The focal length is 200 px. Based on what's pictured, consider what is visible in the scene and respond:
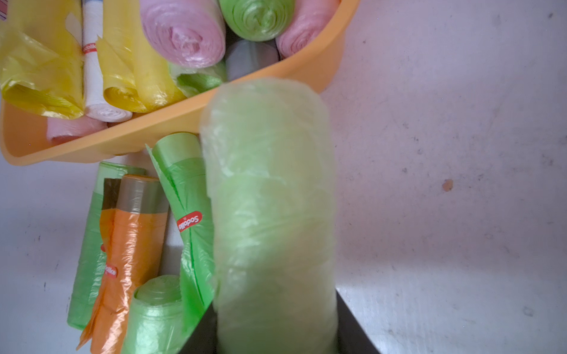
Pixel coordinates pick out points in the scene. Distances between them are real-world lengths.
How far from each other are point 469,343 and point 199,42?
0.812ft

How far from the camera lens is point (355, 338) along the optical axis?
6.3 centimetres

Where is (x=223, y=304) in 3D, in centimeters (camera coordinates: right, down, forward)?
(-2.0, 3.9, 6.6)

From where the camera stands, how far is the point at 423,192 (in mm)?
146

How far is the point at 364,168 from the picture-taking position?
159 millimetres

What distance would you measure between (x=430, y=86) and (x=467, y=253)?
0.359 feet

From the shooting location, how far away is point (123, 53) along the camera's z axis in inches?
7.49

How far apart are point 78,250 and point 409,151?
0.39 metres

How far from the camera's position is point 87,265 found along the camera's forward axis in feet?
0.62

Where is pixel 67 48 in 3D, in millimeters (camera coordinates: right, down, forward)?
(-219, -122, 192)

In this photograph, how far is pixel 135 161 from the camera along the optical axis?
8.85 inches

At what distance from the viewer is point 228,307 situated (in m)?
0.06

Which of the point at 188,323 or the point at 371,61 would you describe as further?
the point at 371,61

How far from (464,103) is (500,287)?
4.39 inches

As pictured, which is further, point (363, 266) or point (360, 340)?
point (363, 266)

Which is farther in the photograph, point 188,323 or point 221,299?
point 188,323

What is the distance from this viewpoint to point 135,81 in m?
0.18

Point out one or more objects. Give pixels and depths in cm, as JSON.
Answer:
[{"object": "pale green roll", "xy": [271, 199], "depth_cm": 6.4}]
